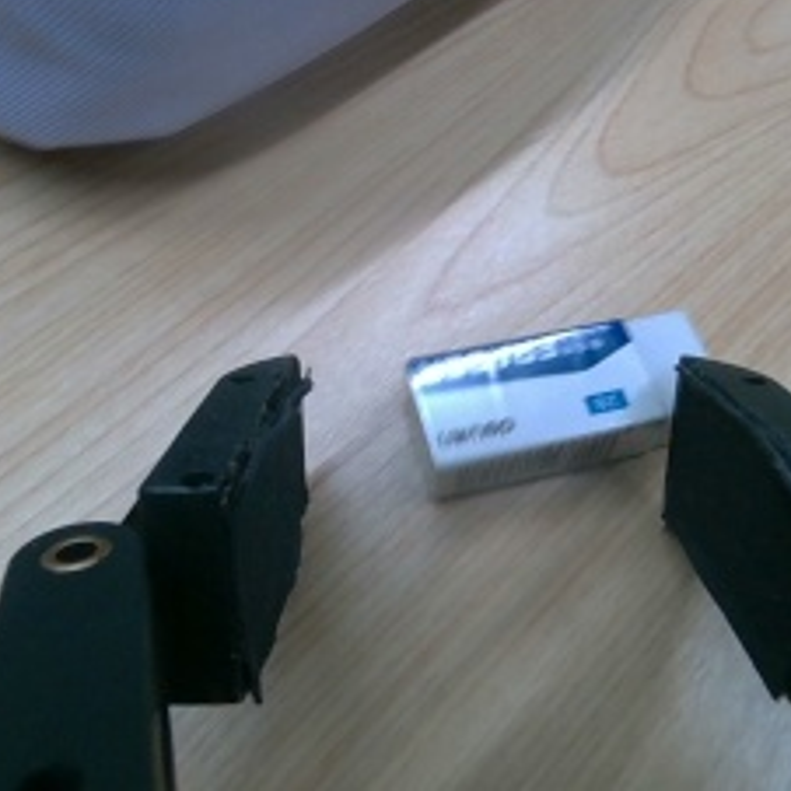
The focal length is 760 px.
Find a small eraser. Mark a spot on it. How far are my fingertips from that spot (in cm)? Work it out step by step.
Where the fingertips would meet: at (478, 421), depth ≈ 11.4 cm
Small eraser: at (554, 404), depth ≈ 10.7 cm
Ahead = object depth - fingertip depth = 10.7 - 11.4 = -0.7 cm
Right of the fingertips ≈ 1.0 cm
Down from the fingertips ≈ -0.3 cm
Distance = √(ahead² + right² + down²) = √((-0.7)² + 1.0² + (-0.3)²) = 1.3 cm
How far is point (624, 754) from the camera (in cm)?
9.4
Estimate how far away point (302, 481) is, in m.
0.10
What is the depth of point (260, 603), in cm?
7.3
